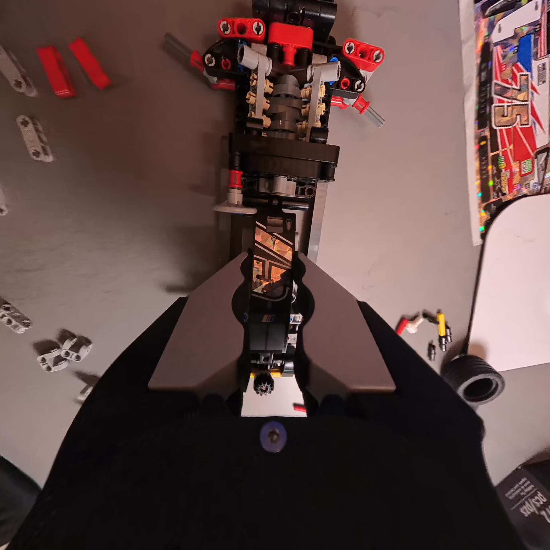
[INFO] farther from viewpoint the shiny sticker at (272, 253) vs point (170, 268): point (170, 268)
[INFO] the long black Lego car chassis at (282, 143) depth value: 11.1 cm
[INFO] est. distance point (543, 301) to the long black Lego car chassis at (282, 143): 27.6 cm
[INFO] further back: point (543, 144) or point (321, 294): point (543, 144)
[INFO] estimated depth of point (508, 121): 16.5 cm
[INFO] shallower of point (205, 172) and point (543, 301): point (205, 172)
